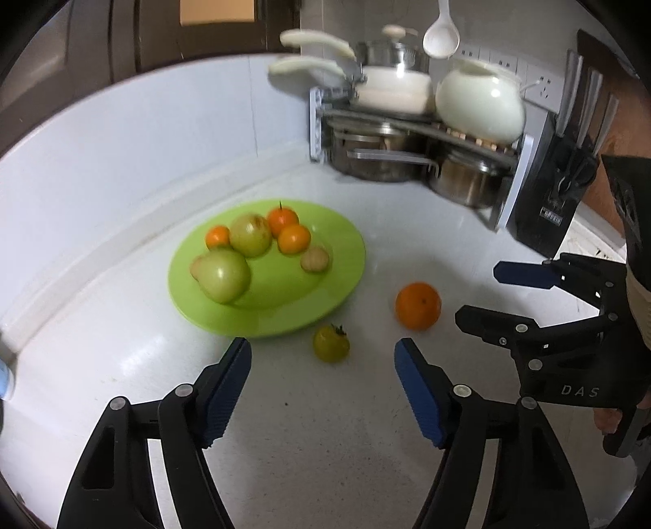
I need the actual distance from pixel [284, 272] to pixel [381, 180], not the on-screen one. In centimetres, please.
=> 28.1
I need the actual distance from pixel [372, 352] to pixel [300, 68], not the on-screen one. In centimetres, please.
=> 44.0
I need the actual distance from pixel [428, 467] to pixel [164, 358], not the on-screen one. In centimetres, please.
=> 23.8
How far is pixel [381, 180] from where the picture was taken? In centimetres, please.
=> 42.7
